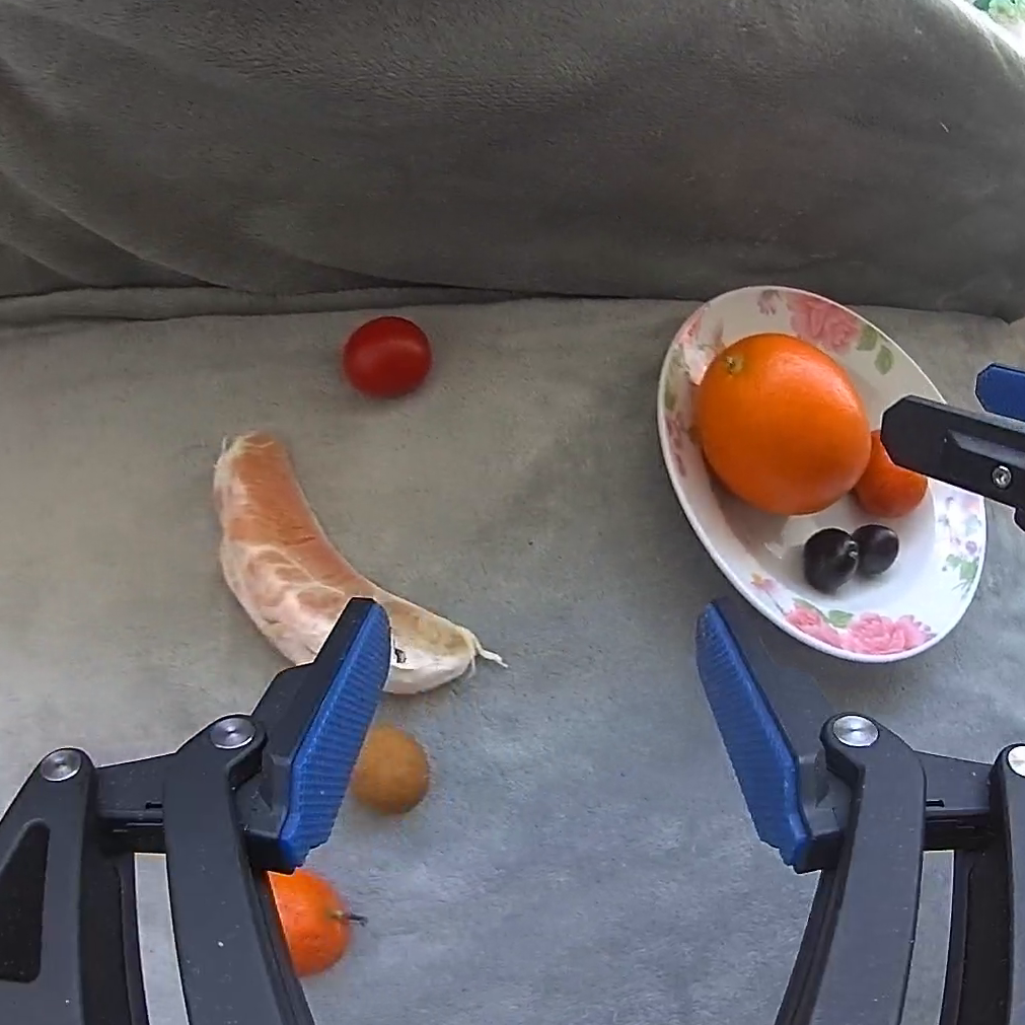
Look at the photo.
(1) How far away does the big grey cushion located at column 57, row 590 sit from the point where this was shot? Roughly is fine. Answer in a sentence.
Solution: That's 7 inches.
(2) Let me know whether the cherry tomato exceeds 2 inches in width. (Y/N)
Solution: N
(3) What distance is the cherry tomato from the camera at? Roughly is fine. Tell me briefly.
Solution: Approximately 9 inches.
